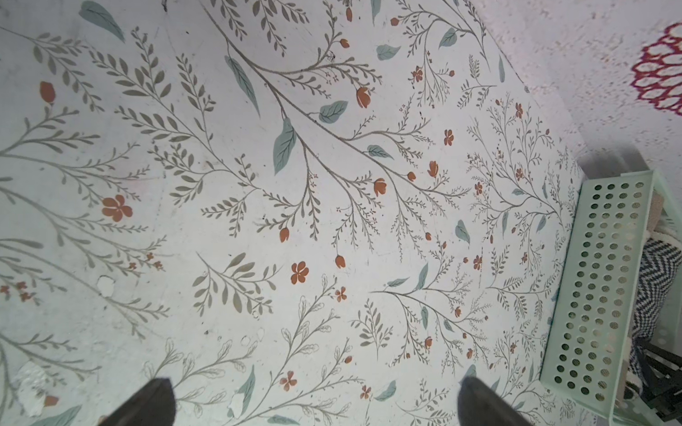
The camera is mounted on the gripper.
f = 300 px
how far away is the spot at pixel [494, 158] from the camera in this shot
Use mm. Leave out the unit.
366
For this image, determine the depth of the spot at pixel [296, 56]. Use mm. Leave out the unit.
233
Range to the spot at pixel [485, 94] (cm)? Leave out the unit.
35.4
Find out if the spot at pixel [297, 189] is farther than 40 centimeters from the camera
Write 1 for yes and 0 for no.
0
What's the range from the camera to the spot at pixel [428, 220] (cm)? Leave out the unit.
31.0
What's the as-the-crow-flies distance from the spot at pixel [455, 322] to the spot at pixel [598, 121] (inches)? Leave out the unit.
14.1
